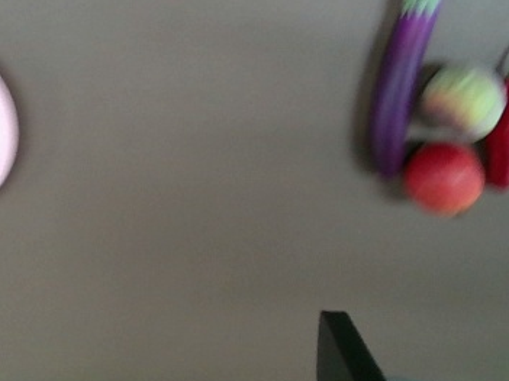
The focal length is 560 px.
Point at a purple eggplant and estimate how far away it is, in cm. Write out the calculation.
Pixel: (395, 94)
Opposite edges: (385, 52), (422, 61)
Size in pixels = sqrt((422 - 385)^2 + (61 - 52)^2) = 38 px
Real size ≈ 3.8 cm
Distance from the camera = focal length * real size / size in pixels = 560 * 3.8 / 38 = 56.0 cm
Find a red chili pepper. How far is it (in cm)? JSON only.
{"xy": [505, 142], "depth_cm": 61.9}
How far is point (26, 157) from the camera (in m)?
0.571
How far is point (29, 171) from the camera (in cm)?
57.6
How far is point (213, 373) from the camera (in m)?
0.682
